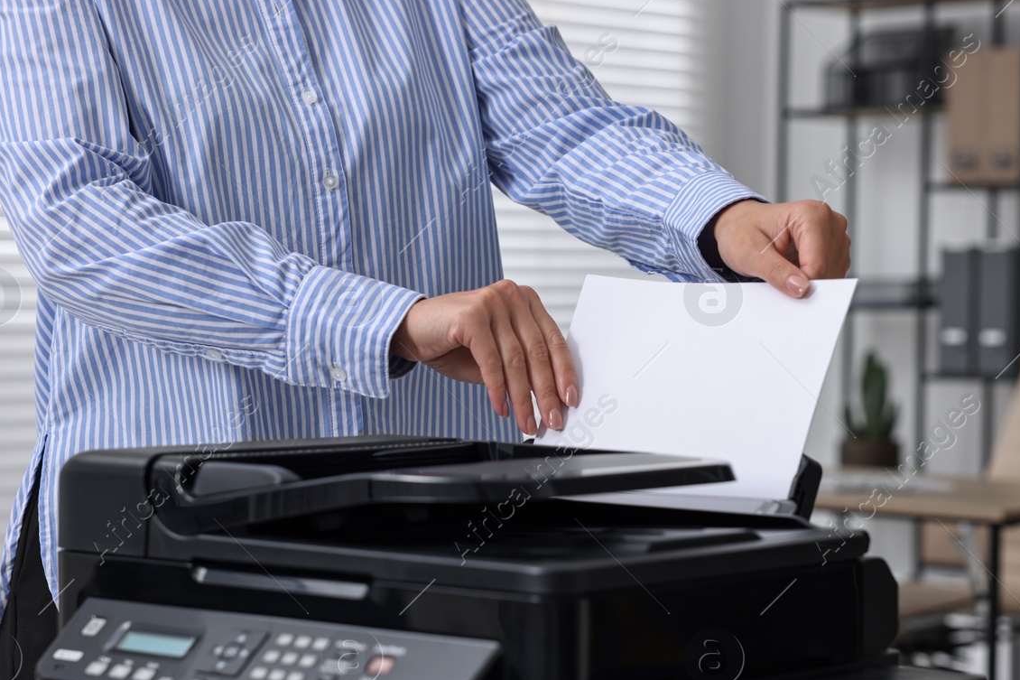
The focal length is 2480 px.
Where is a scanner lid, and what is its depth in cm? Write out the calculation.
Pixel: (395, 475)
Edge pixels: (153, 488), (728, 466)
Span in the image = sqrt((728 - 153)^2 + (488 - 466)^2) = 575 px
True span: about 36.4 cm
Distance = focal length * true span / span in the image = 2480 * 36.4 / 575 = 157.0 cm
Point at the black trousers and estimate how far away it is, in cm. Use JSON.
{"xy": [23, 664], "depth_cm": 195.6}
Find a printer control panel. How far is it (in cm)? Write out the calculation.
Pixel: (263, 664)
Edge pixels: (50, 651), (479, 677)
Span in the image = sqrt((479 - 50)^2 + (677 - 651)^2) = 430 px
True span: about 25.8 cm
Distance = focal length * true span / span in the image = 2480 * 25.8 / 430 = 148.8 cm
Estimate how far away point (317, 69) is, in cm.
197.1
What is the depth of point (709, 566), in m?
1.50
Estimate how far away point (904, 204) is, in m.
5.34
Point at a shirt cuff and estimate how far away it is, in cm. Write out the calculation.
Pixel: (346, 331)
Edge pixels: (338, 389), (355, 274)
Span in the image = sqrt((355 - 338)^2 + (389 - 274)^2) = 116 px
True span: about 8.1 cm
Distance = focal length * true span / span in the image = 2480 * 8.1 / 116 = 173.2 cm
